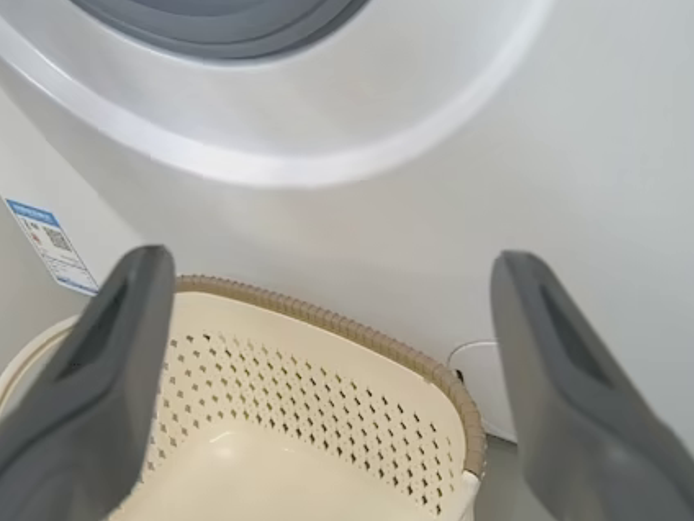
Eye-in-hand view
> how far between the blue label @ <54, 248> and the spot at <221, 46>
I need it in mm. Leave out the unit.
347
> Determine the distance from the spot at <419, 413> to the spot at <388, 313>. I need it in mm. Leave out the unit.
62
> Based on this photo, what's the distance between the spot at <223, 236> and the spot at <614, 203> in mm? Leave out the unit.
272
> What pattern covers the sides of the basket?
Rows of small diamond-shaped holes
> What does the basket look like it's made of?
It seems to be made of molded plastic.
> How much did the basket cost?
Can't tell from the photo
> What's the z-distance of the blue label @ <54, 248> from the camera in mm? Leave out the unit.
708
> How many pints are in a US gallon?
Eight pints
